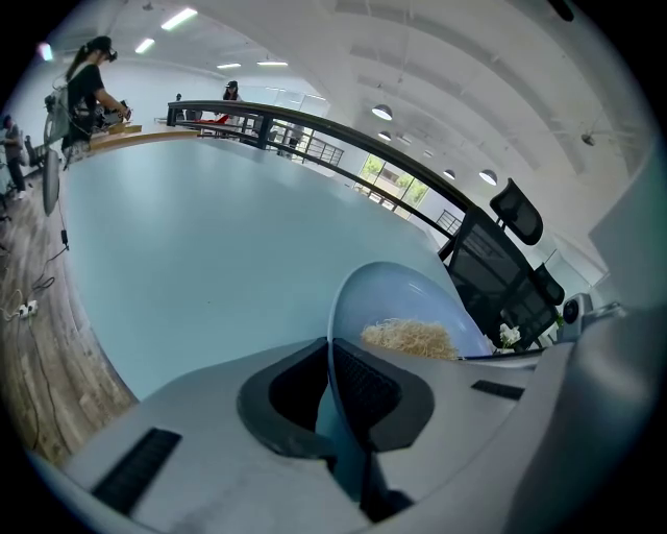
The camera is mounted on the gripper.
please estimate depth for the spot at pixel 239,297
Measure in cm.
~13 cm

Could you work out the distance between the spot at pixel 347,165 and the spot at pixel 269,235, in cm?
~701 cm

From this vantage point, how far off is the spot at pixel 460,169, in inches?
~162 in

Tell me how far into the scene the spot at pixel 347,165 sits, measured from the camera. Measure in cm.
~596 cm

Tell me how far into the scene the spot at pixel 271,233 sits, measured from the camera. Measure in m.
~0.22 m

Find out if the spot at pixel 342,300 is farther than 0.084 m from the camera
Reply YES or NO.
YES

